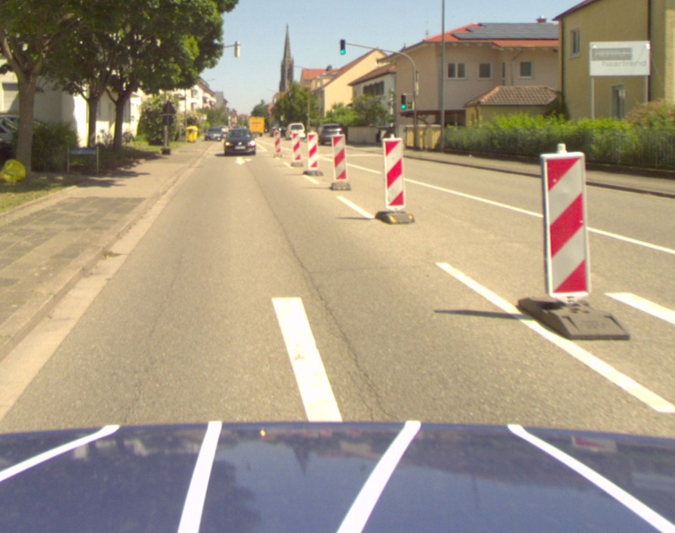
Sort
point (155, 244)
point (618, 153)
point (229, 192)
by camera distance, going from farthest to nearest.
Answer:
point (618, 153), point (229, 192), point (155, 244)

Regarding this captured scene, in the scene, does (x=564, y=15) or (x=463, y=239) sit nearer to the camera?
(x=463, y=239)

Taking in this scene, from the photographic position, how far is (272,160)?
25.6 m

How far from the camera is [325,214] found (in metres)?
10.8

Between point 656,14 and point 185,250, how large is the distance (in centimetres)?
2183

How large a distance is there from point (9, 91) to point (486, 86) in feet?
96.1

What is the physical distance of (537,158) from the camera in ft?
73.0

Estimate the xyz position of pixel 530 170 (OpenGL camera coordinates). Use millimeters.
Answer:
(5784, 3187, -19885)

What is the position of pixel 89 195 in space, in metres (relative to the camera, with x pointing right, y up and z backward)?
(-5.59, 1.50, -12.30)

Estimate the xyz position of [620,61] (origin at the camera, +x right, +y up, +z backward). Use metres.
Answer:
(9.69, 7.38, -22.10)

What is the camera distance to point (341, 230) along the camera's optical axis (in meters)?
9.31

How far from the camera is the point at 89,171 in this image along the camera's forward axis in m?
17.2

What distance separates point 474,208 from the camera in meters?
11.8

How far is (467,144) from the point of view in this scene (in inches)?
1097

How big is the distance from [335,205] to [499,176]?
8454 millimetres

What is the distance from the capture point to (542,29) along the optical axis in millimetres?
40666

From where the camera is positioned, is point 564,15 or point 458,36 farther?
point 458,36

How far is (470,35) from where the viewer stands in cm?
3798

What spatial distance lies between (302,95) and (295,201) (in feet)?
219

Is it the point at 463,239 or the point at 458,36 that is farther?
the point at 458,36

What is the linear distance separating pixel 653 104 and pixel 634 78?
3330mm

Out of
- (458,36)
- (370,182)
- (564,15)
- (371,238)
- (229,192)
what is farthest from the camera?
(458,36)

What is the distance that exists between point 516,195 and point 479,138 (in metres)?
13.7
